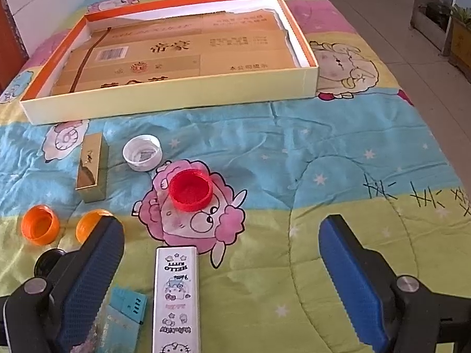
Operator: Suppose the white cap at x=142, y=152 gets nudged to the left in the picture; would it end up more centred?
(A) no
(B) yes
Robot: A
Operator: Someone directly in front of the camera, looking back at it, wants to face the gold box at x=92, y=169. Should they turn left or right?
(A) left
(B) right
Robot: B
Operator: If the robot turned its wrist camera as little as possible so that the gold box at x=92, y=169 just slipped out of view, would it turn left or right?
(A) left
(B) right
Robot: B
